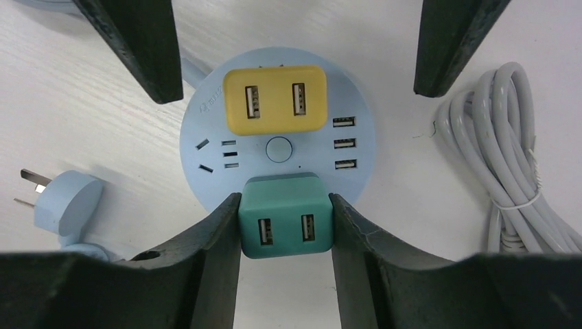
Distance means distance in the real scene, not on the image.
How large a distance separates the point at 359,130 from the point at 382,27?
0.070 meters

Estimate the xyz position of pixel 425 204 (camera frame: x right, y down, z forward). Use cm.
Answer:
(9.5, 2.7, 20.6)

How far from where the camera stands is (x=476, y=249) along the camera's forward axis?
0.709 ft

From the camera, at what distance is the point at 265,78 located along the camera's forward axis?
4.39 inches

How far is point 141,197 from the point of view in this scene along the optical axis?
0.631ft

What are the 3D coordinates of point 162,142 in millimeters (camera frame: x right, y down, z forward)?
(-80, -15, 186)

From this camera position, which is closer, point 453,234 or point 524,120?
point 524,120

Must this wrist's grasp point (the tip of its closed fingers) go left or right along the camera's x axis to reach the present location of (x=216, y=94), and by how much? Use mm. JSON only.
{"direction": "left", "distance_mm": 36}

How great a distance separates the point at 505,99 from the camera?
0.540 feet

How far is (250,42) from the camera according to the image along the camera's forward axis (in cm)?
17.7

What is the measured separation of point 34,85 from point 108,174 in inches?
2.57

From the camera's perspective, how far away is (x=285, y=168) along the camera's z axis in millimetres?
160

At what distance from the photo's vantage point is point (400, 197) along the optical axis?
20.4 cm

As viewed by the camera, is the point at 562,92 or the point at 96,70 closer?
the point at 96,70

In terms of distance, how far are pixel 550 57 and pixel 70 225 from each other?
31.3 centimetres

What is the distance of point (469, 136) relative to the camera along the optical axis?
0.176 meters

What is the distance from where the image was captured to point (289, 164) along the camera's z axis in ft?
0.524

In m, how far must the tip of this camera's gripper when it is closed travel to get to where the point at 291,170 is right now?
0.018

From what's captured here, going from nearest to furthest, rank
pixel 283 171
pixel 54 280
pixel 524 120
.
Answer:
pixel 54 280
pixel 283 171
pixel 524 120

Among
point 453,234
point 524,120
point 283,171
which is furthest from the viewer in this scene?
point 453,234

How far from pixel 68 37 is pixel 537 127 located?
0.301 metres

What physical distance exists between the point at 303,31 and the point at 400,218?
5.51 inches

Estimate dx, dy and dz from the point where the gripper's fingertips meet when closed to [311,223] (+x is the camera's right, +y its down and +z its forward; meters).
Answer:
(0.011, 0.007, -0.027)

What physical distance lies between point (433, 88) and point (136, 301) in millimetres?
88

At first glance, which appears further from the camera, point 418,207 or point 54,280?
point 418,207

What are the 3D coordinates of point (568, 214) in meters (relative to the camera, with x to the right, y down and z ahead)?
(0.203, 0.035, 0.214)

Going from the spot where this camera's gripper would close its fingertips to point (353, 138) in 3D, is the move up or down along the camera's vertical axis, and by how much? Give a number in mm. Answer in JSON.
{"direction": "up", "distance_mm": 32}
